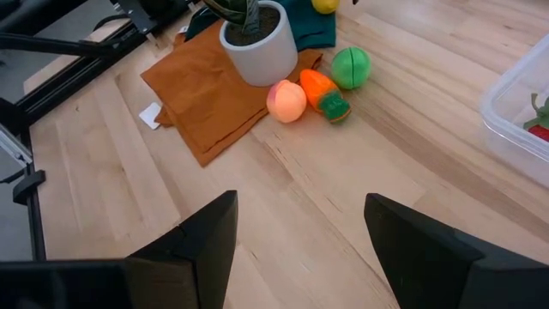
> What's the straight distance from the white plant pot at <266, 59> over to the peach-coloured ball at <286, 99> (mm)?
73 millimetres
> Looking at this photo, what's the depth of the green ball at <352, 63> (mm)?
331 millimetres
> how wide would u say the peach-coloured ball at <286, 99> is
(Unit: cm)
5.0 centimetres
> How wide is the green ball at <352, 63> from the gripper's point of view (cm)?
4.6 centimetres
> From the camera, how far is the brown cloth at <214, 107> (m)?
0.418 metres
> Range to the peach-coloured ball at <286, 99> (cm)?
33.6 centimetres
